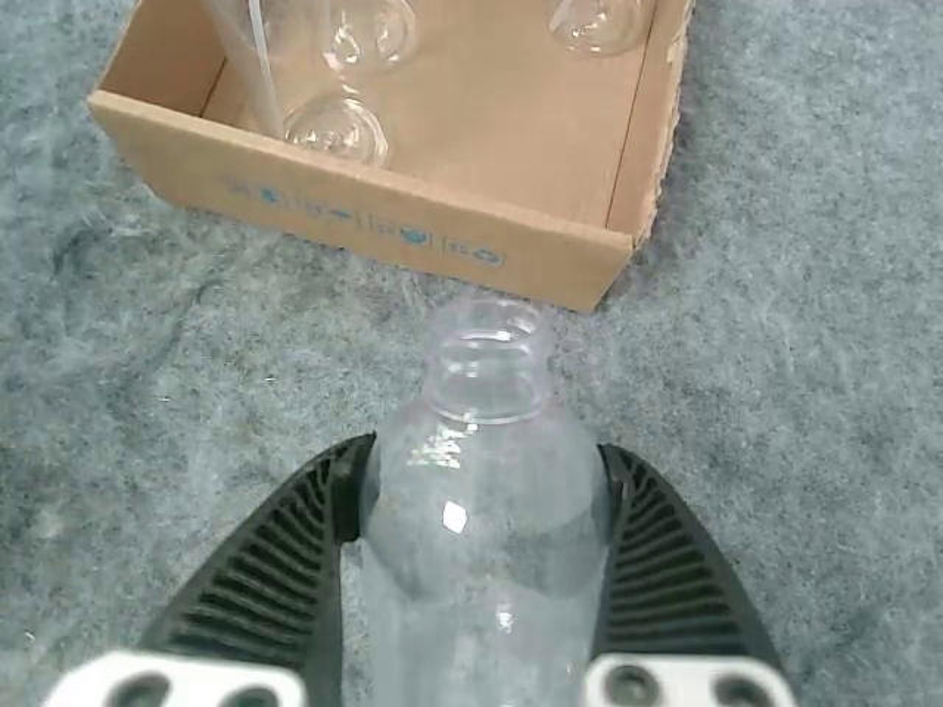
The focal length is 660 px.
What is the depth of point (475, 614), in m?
0.12
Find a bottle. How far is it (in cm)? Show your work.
Position in the image: (486, 497)
Opposite edges: (361, 503), (607, 503)
Span in the image = 607 - 361 = 246 px
Physical span: about 4.6 cm
Depth = focal length * physical span / span in the image = 660 * 4.6 / 246 = 12.3 cm
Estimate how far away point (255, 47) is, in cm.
23.0
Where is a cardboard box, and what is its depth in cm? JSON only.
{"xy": [519, 184], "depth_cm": 23.5}
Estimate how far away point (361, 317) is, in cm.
21.9
